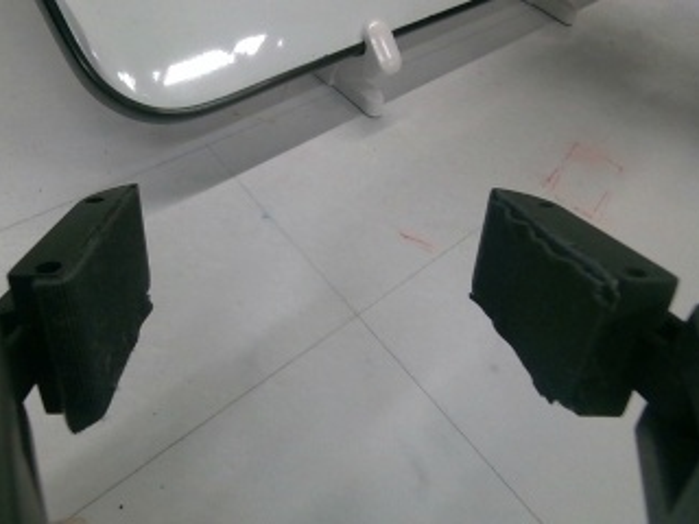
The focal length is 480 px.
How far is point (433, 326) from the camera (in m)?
0.162
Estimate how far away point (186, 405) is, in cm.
13.7
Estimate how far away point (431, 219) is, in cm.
18.9
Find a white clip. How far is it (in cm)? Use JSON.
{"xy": [352, 75], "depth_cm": 21.0}
